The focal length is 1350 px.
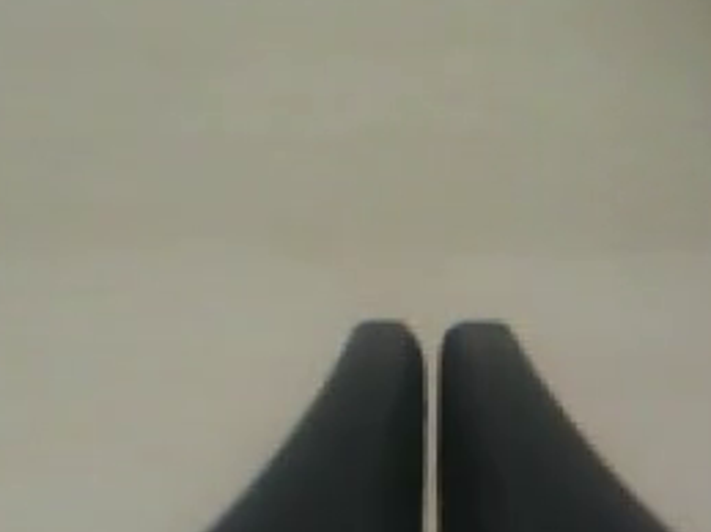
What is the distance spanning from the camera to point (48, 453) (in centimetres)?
36.1

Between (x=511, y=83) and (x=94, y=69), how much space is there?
0.503 ft

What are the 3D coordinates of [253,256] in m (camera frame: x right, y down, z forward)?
(-0.031, -0.003, 0.416)

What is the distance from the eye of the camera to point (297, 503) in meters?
0.09

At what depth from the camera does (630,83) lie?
47.7cm

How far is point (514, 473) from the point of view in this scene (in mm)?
89

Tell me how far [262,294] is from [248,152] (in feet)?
0.24

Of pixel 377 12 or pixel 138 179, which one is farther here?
pixel 377 12

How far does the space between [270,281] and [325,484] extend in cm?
31.9

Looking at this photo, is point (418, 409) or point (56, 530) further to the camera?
point (56, 530)

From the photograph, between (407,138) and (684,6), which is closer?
(407,138)

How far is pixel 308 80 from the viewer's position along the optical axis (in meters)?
0.49

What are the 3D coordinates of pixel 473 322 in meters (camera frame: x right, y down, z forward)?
(0.034, 0.016, 0.386)

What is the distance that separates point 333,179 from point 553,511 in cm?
36.1

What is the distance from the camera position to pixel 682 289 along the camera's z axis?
1.295 ft

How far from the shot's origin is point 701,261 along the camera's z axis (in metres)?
0.40

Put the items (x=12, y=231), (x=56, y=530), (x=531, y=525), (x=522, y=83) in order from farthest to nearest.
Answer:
1. (x=522, y=83)
2. (x=12, y=231)
3. (x=56, y=530)
4. (x=531, y=525)

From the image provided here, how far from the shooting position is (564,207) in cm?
42.5

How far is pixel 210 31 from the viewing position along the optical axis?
0.52m

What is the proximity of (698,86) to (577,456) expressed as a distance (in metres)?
0.40

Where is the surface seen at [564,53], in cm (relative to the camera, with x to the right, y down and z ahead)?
(7.8, -7.9, 49.5)

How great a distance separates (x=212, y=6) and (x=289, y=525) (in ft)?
1.53

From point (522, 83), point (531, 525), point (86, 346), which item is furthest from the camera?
point (522, 83)
